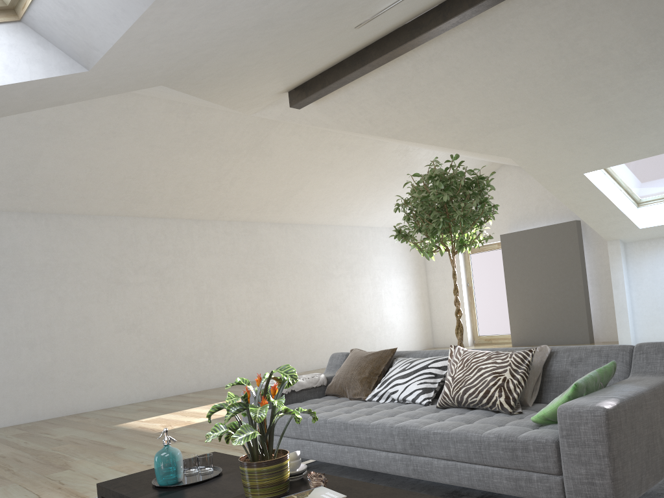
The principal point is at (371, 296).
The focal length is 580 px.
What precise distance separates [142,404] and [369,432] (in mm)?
6205

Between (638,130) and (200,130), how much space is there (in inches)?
209

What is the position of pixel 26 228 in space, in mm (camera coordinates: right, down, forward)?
(-4599, -909, 7673)

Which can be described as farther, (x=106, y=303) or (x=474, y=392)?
(x=106, y=303)

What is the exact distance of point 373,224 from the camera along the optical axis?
479 inches

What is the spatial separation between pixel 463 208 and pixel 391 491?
2.22 m

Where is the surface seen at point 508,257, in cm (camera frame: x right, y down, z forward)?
(272, -77, 1142)

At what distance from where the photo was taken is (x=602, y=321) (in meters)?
10.5

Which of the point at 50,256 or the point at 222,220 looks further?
the point at 222,220

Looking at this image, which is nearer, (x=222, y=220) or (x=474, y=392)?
(x=474, y=392)

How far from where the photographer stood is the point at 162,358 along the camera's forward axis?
880 centimetres

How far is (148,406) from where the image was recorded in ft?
25.8

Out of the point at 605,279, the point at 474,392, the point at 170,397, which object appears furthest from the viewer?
the point at 605,279

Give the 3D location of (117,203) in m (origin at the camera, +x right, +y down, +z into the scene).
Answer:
(-3.63, -1.34, 8.23)

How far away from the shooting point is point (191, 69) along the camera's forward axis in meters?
4.05

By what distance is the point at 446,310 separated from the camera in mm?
12997

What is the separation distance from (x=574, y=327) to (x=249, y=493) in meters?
9.36

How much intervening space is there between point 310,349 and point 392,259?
3.02 metres

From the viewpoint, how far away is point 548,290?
35.6 ft

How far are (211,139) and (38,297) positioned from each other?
10.3 ft

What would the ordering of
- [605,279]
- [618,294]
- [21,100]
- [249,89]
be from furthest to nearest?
[605,279]
[618,294]
[249,89]
[21,100]

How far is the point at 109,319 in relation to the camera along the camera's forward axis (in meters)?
8.31

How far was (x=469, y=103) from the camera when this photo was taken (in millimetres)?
6522
